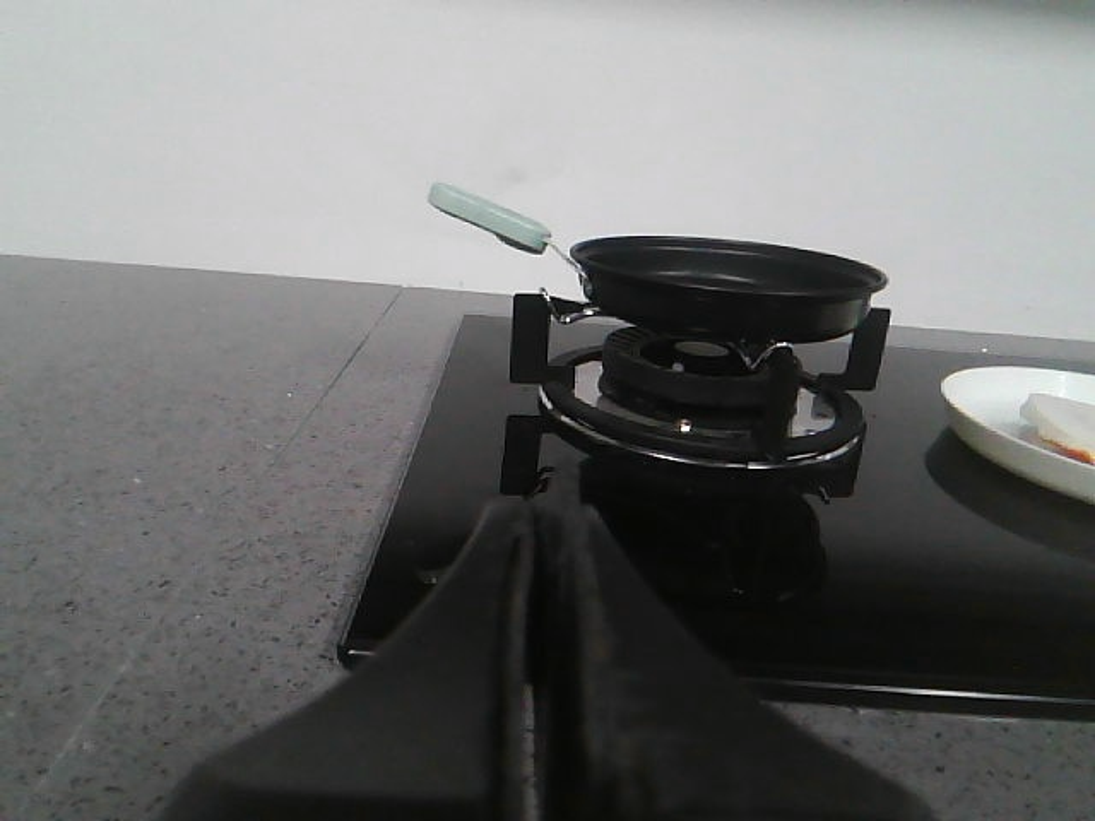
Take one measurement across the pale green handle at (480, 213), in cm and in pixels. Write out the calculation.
Physical size ≈ 5.9 cm
Edge pixels: (429, 192), (547, 242)
Size in pixels = √((547 - 429)² + (242 - 192)²) = 128 px
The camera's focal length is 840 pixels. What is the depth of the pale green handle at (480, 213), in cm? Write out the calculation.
Distance from the camera = focal length × physical size / size in pixels = 840 × 5.9 / 128 = 38.7 cm
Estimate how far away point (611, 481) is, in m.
0.38
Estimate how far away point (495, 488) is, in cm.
36.7
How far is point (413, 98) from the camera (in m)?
0.69
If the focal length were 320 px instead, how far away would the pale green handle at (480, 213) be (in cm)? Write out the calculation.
Distance from the camera = focal length × physical size / size in pixels = 320 × 5.9 / 128 = 14.8 cm
